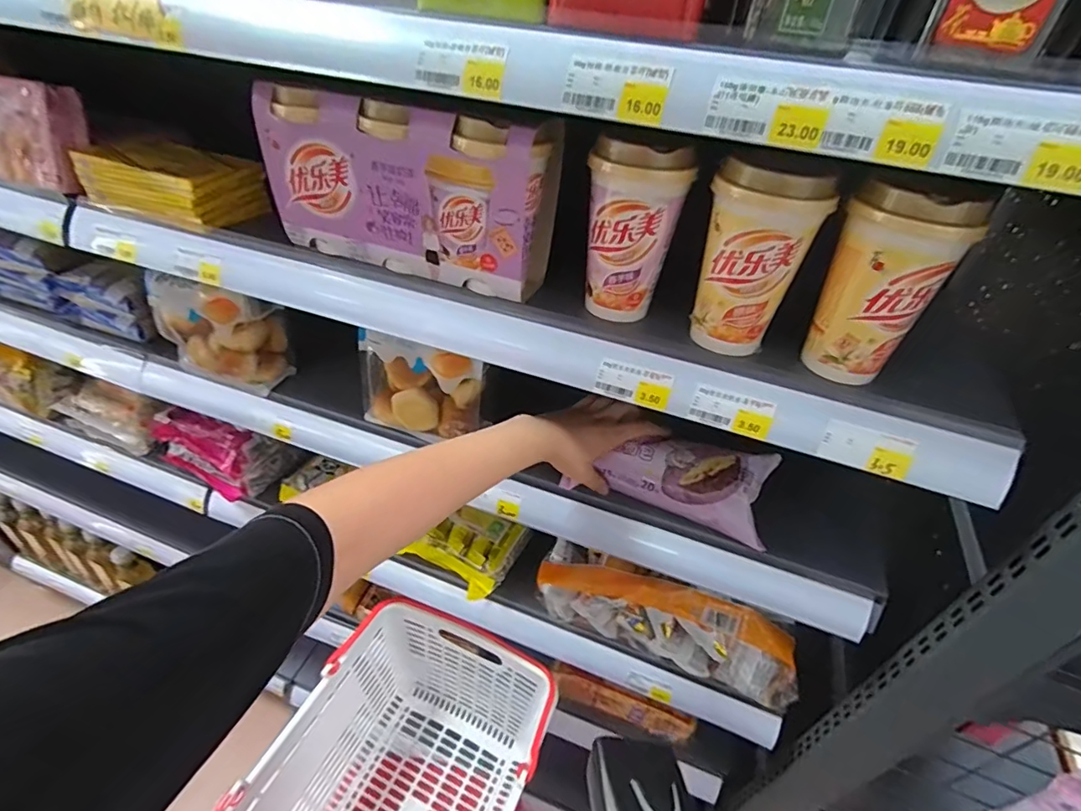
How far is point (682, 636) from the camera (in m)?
0.62
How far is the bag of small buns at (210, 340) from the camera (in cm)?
64.3
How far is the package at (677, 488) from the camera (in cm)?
53.5
